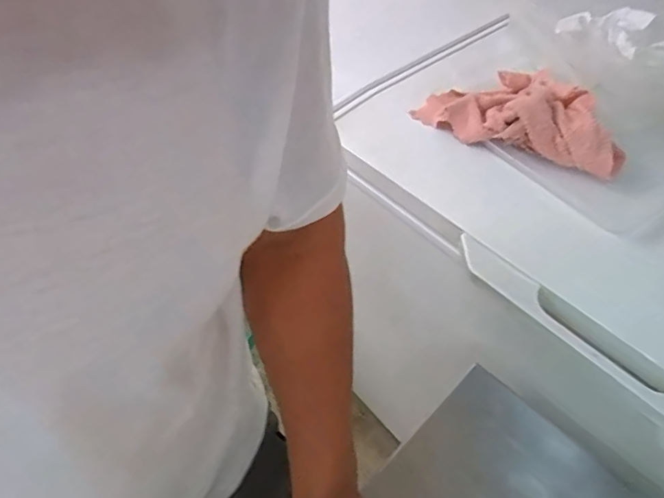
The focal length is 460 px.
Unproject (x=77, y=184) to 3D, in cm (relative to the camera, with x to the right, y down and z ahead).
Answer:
(-8.5, -2.2, 16.0)

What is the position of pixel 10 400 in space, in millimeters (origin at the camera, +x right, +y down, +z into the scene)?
(-120, 57, 180)

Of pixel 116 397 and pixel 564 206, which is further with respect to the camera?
pixel 564 206

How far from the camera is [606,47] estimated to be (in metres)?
0.53

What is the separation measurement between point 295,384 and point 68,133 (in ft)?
0.94

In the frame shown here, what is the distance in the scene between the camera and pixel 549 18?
0.60m

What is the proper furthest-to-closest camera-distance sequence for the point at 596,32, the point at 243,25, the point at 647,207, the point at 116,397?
the point at 596,32 → the point at 647,207 → the point at 116,397 → the point at 243,25

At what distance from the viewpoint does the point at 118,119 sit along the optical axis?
16.0 cm

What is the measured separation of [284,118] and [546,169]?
380 mm

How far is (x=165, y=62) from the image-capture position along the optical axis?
16.4 cm

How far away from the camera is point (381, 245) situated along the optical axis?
62.1 cm

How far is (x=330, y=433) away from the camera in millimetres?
375

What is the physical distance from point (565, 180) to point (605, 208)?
49 millimetres

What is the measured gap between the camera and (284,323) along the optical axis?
0.39 m

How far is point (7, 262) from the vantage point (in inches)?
5.96

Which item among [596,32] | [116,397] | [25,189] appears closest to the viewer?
[25,189]

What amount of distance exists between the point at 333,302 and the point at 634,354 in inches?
10.26

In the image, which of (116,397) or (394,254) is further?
(394,254)

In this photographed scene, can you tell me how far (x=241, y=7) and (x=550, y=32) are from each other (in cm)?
58.4

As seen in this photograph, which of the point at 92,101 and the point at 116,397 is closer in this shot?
the point at 92,101

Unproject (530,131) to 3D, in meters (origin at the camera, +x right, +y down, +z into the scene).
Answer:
(0.220, -0.130, 0.495)

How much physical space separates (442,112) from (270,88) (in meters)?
0.40

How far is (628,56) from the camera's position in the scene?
508 mm
